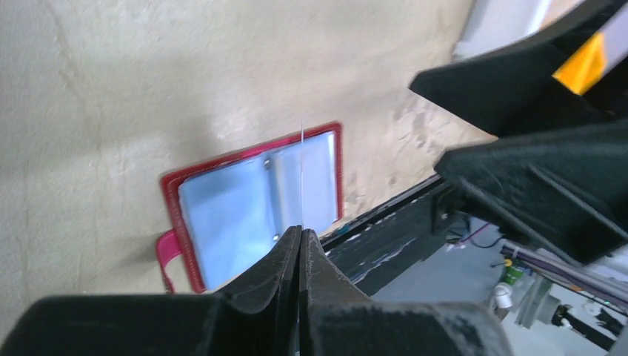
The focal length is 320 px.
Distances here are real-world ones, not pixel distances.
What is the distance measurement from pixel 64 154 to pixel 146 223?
62mm

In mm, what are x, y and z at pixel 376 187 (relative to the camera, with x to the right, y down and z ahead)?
(66, 7, 365)

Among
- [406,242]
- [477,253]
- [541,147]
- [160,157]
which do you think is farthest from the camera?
[477,253]

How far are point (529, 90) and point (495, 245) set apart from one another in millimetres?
621

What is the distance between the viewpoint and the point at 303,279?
3.37 inches

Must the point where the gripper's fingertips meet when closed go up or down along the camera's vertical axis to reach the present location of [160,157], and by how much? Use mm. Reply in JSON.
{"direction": "up", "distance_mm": 39}

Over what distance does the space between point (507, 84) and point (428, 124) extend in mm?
192

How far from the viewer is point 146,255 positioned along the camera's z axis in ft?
0.71

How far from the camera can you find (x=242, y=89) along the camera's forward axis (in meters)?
0.22

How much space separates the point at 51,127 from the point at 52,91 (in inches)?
0.73

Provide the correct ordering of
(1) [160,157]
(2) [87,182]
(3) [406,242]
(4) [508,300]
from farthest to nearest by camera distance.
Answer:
1. (4) [508,300]
2. (3) [406,242]
3. (1) [160,157]
4. (2) [87,182]

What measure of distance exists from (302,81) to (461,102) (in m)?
0.12

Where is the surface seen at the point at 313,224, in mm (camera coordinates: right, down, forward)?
(-5, 42, 306)

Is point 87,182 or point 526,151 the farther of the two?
point 87,182

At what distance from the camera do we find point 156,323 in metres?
0.03

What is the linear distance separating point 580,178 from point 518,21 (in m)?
0.29

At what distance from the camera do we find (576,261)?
141mm

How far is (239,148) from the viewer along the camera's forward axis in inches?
9.27

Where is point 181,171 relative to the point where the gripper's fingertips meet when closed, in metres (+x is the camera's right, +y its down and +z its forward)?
(-0.084, -0.030, 0.064)

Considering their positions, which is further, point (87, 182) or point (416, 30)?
point (416, 30)

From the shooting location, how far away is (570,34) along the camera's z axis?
181mm

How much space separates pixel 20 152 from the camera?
0.16 metres

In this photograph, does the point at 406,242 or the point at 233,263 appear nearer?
the point at 233,263

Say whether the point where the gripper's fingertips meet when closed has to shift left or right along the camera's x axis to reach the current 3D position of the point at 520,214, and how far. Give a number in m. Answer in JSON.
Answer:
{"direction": "right", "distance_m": 0.100}

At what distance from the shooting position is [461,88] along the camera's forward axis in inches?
8.12

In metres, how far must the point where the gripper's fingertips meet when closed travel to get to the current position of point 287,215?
0.13

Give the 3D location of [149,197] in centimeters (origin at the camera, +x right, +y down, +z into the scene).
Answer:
(-11.0, 1.1, 20.5)
